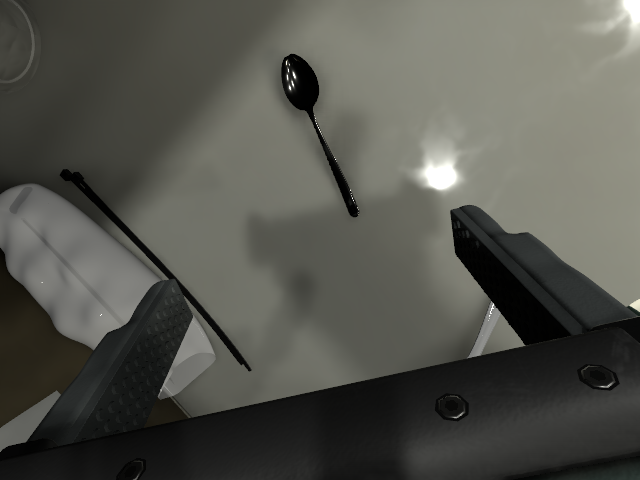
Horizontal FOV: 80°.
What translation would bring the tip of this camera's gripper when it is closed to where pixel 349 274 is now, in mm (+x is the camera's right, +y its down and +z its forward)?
(28, 20, 181)

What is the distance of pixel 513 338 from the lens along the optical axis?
315mm

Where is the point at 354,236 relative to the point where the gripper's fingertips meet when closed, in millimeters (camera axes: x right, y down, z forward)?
(32, -13, 174)

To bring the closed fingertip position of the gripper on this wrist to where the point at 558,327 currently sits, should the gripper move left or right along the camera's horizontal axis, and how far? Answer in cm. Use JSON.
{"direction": "right", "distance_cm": 5.4}

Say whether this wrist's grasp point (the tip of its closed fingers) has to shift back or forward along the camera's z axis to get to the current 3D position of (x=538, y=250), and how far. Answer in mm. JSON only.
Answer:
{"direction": "back", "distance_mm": 47}

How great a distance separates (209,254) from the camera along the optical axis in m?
0.359

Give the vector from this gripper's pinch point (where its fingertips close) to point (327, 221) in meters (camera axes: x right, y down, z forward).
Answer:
(0.009, -0.026, 0.176)

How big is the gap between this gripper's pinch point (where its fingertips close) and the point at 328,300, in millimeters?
196

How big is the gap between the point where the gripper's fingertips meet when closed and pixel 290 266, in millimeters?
194

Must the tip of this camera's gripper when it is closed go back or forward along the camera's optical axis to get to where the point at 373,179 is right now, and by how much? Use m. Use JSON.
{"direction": "forward", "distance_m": 0.161}

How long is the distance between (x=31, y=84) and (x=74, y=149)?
7.3 centimetres

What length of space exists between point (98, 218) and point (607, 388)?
1.371 ft

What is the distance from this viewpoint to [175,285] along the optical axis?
5.97 inches

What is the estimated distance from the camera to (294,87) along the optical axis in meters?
0.309

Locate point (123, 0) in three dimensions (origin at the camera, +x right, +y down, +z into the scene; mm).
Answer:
(-170, -208, 328)

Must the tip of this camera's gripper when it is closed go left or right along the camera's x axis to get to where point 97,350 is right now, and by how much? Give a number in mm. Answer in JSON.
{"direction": "left", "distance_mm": 67}

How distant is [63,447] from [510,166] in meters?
0.309

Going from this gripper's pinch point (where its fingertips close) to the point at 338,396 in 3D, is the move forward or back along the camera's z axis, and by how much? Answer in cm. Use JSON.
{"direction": "back", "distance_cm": 9.0}

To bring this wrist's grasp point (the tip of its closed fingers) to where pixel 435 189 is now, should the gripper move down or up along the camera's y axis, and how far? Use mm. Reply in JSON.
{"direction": "up", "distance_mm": 51}

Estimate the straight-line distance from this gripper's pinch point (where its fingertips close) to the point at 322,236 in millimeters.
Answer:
180
